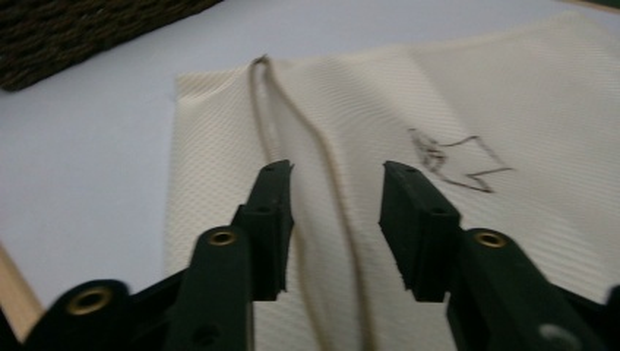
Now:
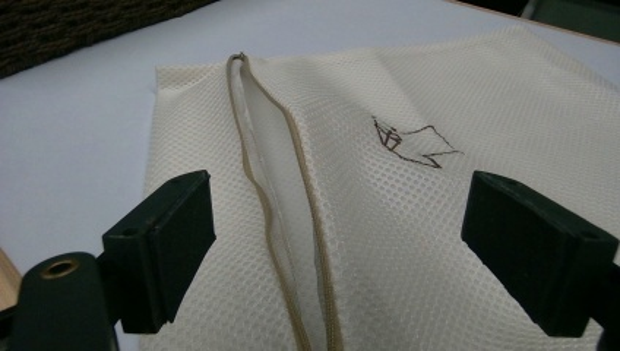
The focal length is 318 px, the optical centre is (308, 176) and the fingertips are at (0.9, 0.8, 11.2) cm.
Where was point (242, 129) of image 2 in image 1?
[267, 146]
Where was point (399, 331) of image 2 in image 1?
out of view
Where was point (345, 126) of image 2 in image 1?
[379, 140]
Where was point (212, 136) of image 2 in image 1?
[236, 154]
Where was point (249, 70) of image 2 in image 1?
[273, 76]
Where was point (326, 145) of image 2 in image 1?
[359, 166]
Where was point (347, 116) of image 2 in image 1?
[380, 127]
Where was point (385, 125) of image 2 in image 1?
[423, 136]
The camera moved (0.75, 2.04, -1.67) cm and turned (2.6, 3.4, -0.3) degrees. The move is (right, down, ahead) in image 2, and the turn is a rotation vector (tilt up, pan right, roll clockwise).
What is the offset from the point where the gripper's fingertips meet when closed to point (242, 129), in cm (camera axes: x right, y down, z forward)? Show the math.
Match in image 1: (267, 146)
Lens distortion: small
With the camera's turn undone = (267, 146) rotated by (-2.6, -3.4, 0.3) degrees = (248, 160)
Disparity in y = 160 - 129 = 31 px
Pixels from centre = 160 - 176 = -16 px
Depth = (focal length * move down - pixels from centre * move ahead) / disparity = (318 * 2.04 - (-16) * (-1.67)) / 31 = (648.72 - 26.72) / 31 = 622 / 31 = 20.1 cm
Right of the camera = (x - centre x) * depth / focal length = (242 - 308) * 20.1 / 318 = -4.2 cm
Down from the camera = (y - centre y) * depth / focal length = (129 - 176) * 20.1 / 318 = -3.0 cm
From the fingertips = (right, down, depth) - fingertips = (-4.2, -3.0, 20.1) - (0.9, 0.8, 11.2) = (-5.1, -3.8, 8.9) cm
Would closing now pinch that exact spot? no
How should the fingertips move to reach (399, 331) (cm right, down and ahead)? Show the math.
Match in image 1: out of view, so can't triangulate
Estimated depth ~ 12.3 cm
Right of the camera = (x - centre x) * depth / focal length = (399 - 308) * 12.3 / 318 = 3.5 cm
Down from the camera = (y - centre y) * depth / focal length = (331 - 176) * 12.3 / 318 = 6.0 cm
From the fingertips = (right, down, depth) - fingertips = (3.5, 6.0, 12.3) - (0.9, 0.8, 11.2) = (2.6, 5.2, 1.1) cm
Would closing now pinch that exact spot? no
